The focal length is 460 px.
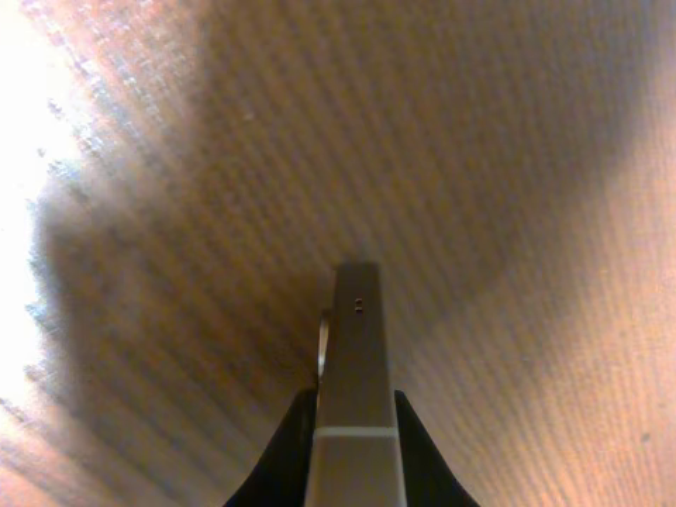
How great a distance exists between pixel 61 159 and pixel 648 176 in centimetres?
13.6

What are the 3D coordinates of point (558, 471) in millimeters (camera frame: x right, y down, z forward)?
(79, 78, 158)

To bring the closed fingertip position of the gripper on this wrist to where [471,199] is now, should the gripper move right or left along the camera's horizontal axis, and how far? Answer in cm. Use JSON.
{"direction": "right", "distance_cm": 2.5}

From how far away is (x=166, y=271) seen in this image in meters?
0.082

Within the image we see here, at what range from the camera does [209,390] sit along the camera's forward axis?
0.093 metres

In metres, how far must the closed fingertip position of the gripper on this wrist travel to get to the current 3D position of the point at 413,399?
0.026

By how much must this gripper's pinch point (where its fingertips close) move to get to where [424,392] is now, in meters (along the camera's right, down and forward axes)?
(0.017, 0.002, 0.022)

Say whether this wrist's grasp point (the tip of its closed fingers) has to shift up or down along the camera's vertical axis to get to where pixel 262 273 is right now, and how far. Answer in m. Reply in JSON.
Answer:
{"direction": "up", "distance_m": 0.030}

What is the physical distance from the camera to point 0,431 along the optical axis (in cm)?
8.1

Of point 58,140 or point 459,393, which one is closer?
point 58,140

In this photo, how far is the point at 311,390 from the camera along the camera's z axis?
10.2 cm

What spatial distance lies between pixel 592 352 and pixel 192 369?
0.392 ft

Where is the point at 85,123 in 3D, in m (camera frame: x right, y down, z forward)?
(-0.037, -0.019, 0.069)

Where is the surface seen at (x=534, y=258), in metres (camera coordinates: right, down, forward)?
(0.050, 0.001, 0.114)

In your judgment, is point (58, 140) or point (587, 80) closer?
point (58, 140)

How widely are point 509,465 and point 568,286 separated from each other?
0.064 metres

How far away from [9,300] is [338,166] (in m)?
0.058

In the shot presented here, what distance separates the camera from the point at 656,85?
0.108m

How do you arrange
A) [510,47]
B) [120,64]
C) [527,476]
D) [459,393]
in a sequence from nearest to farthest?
[120,64], [510,47], [459,393], [527,476]

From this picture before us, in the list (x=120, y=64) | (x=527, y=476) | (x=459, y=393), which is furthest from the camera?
(x=527, y=476)

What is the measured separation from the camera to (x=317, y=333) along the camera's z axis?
3.86 inches

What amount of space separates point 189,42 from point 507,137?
66mm

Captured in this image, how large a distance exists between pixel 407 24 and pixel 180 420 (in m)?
0.087

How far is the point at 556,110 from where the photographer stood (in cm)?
10.0

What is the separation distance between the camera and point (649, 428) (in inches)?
6.84

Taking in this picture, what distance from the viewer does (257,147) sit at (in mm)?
79
